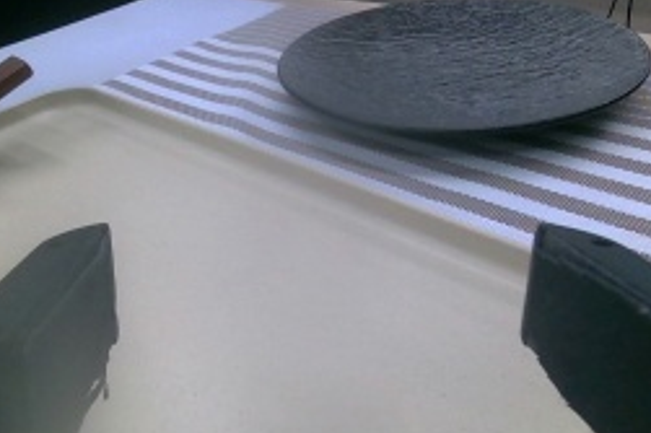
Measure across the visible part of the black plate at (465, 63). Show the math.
True span ≈ 20.1 cm
Edge pixels: (278, 76), (649, 54)
Apparent span = √((649 - 278)² + (76 - 54)²) = 372 px
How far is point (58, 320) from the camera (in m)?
0.071
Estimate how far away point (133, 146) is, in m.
0.328
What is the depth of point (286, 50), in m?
0.370
